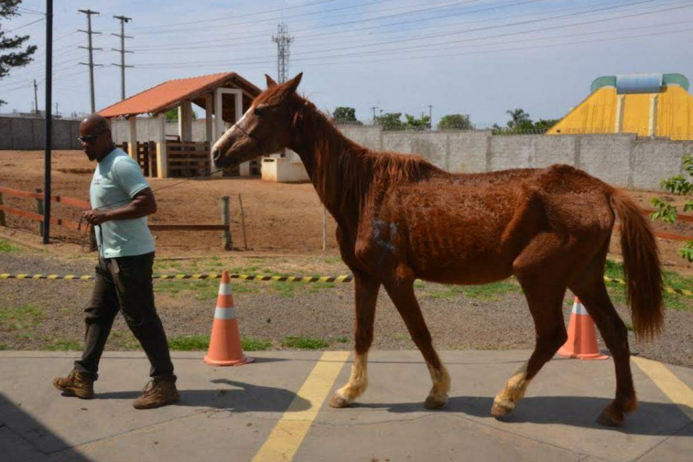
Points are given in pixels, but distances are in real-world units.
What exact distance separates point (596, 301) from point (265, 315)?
4005mm

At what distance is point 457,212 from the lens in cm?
412

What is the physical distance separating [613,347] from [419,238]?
147 cm

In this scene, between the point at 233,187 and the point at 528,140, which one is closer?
the point at 233,187

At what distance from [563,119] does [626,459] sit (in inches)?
1776

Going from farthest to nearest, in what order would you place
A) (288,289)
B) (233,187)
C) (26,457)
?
(233,187) → (288,289) → (26,457)

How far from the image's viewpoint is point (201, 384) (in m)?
4.84

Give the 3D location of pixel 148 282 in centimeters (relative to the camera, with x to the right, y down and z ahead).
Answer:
(-139, 36, 439)

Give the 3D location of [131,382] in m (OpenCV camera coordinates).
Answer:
(-1.66, 1.17, 4.83)

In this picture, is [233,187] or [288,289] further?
[233,187]

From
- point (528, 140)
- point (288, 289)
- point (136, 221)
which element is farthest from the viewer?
point (528, 140)

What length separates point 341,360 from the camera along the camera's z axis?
535cm

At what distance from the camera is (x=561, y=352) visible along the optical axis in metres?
5.53

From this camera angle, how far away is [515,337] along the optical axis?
248 inches

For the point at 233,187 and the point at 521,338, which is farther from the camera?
the point at 233,187

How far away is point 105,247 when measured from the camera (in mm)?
4367

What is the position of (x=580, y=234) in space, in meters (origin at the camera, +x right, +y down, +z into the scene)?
(1.44, 0.02, 3.85)

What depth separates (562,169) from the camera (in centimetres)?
412

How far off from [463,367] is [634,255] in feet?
5.80

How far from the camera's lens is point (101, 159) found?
4.46 meters

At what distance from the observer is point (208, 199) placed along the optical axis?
20.4 metres

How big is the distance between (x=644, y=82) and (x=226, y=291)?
4151 centimetres

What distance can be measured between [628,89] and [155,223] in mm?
34356
